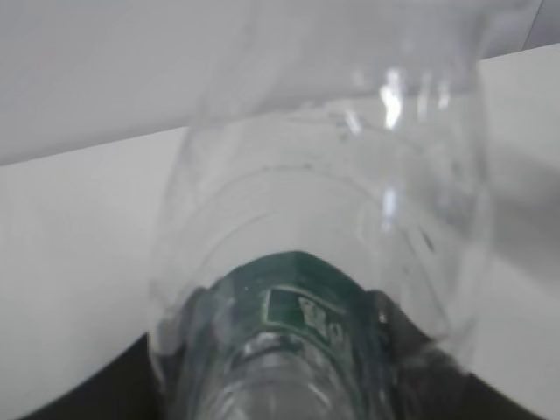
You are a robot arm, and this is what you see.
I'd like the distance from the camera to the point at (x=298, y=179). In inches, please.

It's about 11.7 inches away.

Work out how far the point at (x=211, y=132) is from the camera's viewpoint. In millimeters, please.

The camera is 335 millimeters from the point at (x=211, y=132).

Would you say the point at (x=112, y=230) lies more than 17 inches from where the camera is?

No

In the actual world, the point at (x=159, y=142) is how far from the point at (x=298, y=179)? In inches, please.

The distance is about 4.1 inches.

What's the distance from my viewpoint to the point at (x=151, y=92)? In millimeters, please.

Somewhere near 311 millimeters.

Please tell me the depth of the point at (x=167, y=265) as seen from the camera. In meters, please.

Looks like 0.212 meters.

